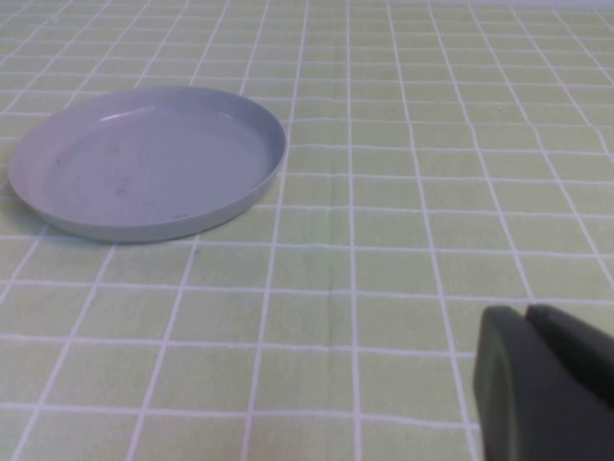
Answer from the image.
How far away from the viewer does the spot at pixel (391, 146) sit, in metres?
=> Around 0.451 metres
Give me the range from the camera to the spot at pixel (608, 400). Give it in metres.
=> Around 0.082 metres
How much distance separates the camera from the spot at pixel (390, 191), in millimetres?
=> Around 403 millimetres
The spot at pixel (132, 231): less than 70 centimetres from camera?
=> Yes
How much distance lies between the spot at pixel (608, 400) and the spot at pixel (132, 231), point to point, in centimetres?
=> Around 29.5 centimetres
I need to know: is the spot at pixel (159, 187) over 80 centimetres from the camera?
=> No
